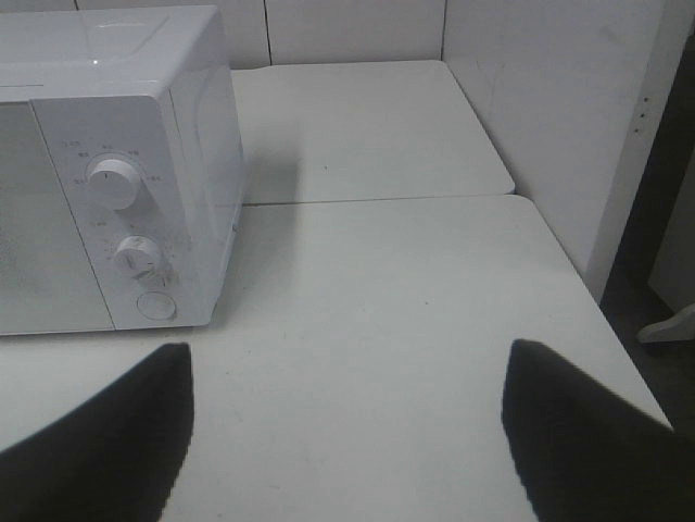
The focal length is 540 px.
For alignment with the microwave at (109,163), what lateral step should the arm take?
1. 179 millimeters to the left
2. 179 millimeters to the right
1. 179 millimeters to the left

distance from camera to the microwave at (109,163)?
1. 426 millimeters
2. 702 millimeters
1. 426 millimeters

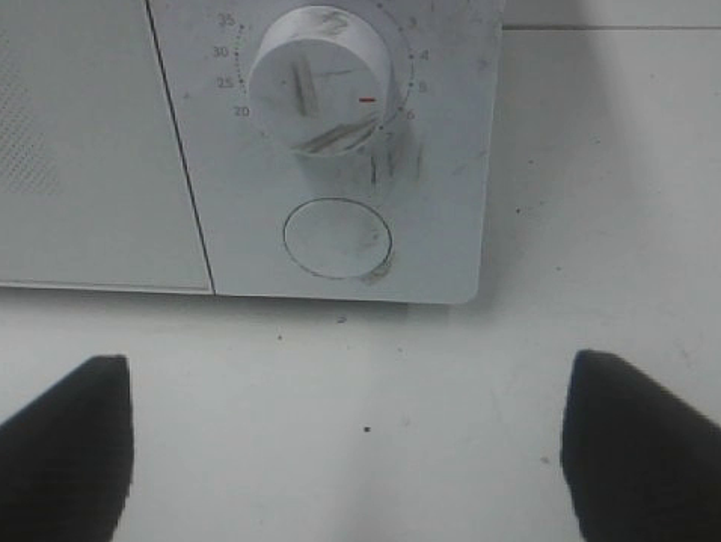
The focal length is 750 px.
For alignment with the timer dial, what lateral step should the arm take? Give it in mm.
6 millimeters to the left

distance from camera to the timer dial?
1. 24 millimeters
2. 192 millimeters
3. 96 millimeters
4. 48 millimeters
2. 192 millimeters

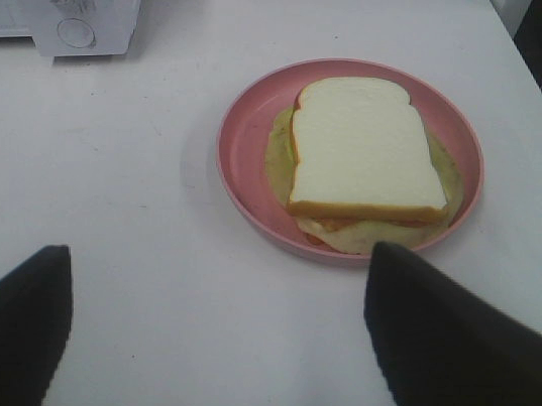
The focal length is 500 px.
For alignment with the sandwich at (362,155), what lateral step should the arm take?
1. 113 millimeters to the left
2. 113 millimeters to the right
2. 113 millimeters to the right

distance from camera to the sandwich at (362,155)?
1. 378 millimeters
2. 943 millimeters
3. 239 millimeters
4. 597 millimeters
1. 378 millimeters

